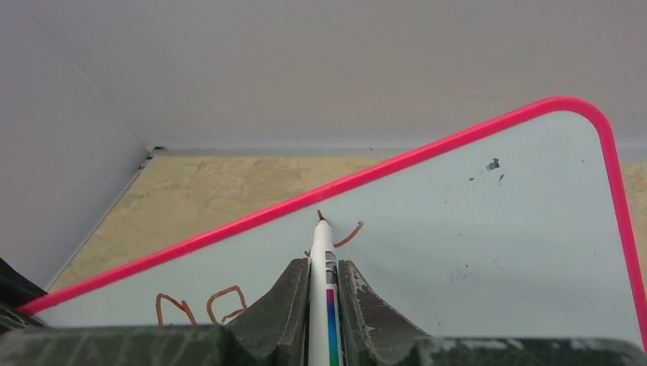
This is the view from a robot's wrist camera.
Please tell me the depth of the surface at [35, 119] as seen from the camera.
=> Around 71.5 cm.
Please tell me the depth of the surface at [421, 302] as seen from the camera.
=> Around 19.6 cm.
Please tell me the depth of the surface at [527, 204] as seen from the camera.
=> Around 18.3 cm.
